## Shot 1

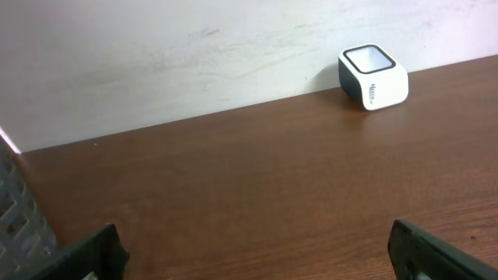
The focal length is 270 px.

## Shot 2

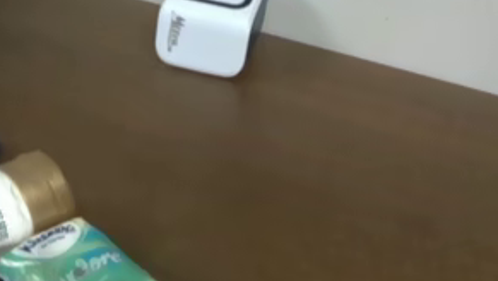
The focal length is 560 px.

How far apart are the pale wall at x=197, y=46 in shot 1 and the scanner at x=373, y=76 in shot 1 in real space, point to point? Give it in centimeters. 34.9
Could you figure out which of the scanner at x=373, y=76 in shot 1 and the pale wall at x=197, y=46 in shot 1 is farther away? pale wall
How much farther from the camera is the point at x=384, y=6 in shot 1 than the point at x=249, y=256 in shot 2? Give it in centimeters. 18.9
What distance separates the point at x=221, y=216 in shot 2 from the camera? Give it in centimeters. 37.7
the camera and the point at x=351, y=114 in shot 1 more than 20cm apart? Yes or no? yes
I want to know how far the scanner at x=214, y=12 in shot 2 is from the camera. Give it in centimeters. 52.0
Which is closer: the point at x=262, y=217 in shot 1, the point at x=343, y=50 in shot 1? point at x=262, y=217 in shot 1
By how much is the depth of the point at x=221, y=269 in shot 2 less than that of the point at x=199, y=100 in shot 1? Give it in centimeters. 29.1
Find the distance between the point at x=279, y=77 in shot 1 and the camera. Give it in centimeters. 60.8
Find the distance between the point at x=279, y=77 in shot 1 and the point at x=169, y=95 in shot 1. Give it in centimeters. 25.0
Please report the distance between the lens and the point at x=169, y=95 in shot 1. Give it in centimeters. 62.0
